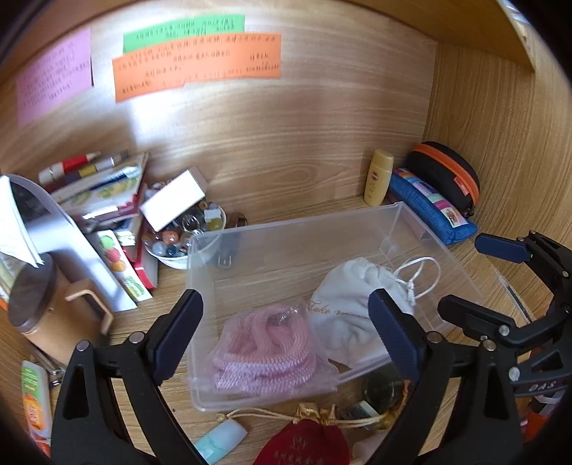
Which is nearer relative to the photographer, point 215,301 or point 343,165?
point 215,301

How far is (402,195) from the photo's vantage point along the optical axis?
0.333 meters

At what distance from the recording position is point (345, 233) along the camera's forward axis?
10.14 inches

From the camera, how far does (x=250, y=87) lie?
0.749 feet

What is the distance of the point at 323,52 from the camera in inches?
8.75

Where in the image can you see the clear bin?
[422, 229]

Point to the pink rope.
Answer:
[265,351]

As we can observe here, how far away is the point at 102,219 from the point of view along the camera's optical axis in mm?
149

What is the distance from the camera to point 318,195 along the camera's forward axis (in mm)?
376

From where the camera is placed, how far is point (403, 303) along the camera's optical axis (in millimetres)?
137

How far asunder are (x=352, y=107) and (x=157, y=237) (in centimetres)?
32.7

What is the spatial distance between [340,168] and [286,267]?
0.652 ft

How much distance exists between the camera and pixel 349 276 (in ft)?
0.554

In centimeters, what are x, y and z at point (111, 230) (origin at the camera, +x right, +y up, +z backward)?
(-16.8, 0.1, -16.2)

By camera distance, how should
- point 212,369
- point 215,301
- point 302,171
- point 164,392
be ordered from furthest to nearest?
1. point 302,171
2. point 215,301
3. point 164,392
4. point 212,369

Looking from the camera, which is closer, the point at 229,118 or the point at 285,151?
the point at 229,118

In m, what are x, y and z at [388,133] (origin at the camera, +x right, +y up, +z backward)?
(0.188, 0.180, -0.345)

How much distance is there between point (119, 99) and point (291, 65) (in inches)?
8.66

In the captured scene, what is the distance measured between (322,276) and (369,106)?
27.7 cm
